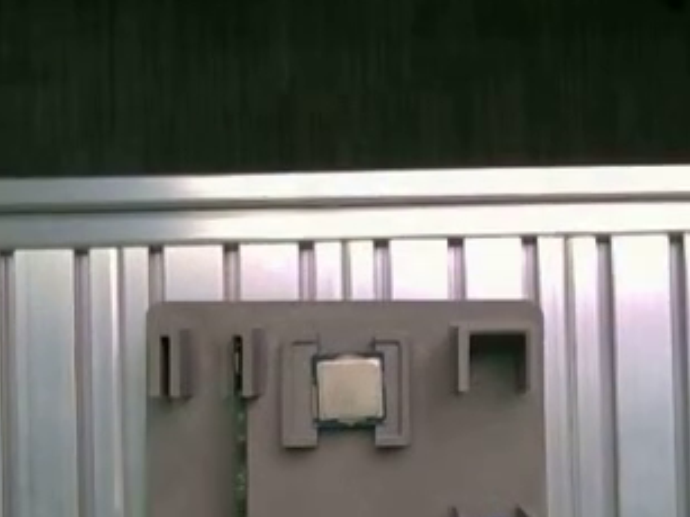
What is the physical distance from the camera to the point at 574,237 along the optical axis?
1.552 feet

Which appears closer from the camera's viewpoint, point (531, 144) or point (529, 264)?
point (529, 264)

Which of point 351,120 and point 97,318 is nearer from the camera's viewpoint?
point 97,318

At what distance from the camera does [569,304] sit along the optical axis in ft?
1.539

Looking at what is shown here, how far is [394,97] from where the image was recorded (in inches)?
51.95

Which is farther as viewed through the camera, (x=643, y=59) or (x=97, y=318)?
(x=643, y=59)

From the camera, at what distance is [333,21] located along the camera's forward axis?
1.341 m

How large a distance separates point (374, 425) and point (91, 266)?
0.565 ft

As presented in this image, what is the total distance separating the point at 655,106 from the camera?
4.234 feet

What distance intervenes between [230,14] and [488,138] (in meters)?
0.414

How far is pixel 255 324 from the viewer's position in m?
0.467

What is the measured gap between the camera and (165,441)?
0.465m

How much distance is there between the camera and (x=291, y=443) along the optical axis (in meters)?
0.451

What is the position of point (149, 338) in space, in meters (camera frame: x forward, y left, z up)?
(0.454, 0.096, -0.041)

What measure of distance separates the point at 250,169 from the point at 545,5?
49.2 cm

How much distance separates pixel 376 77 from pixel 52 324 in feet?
2.992

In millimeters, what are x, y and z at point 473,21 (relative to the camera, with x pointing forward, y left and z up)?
(1326, -189, 343)

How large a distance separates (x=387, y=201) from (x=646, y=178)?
14.0 cm

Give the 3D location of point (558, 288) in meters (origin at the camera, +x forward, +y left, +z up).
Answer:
(0.469, -0.114, -0.016)

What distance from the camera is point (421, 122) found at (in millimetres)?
1312

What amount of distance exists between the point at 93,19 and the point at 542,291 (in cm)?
107.2
